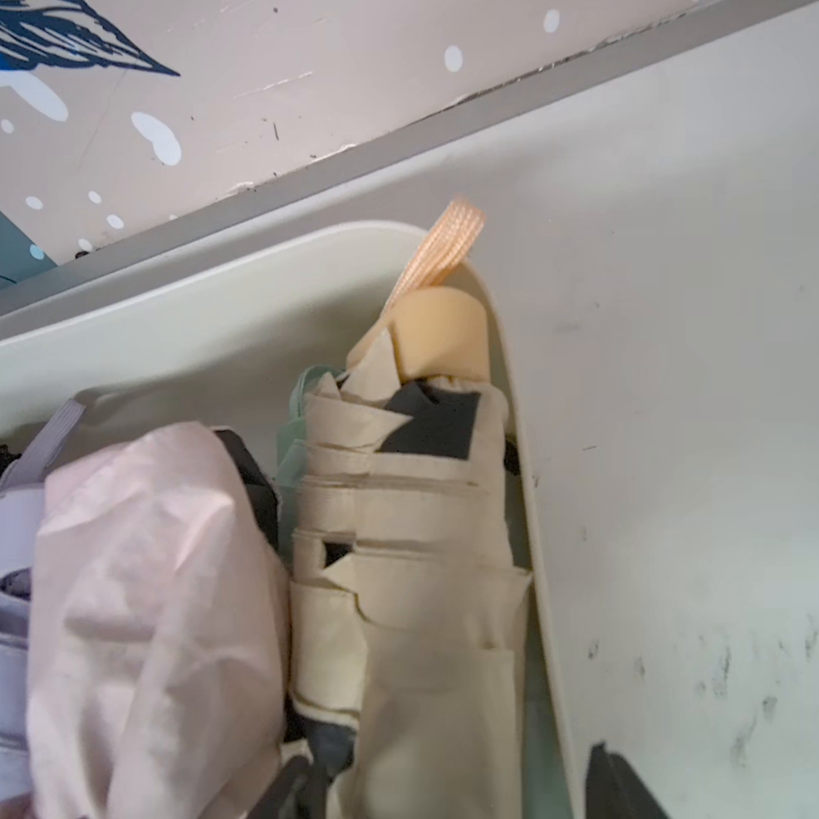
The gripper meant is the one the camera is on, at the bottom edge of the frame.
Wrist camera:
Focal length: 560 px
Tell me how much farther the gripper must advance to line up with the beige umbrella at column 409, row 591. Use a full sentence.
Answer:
The beige umbrella at column 409, row 591 lies ahead of the gripper tips, along the gripper axis, by 2.3cm.
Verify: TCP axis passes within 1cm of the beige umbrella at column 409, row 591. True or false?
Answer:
False
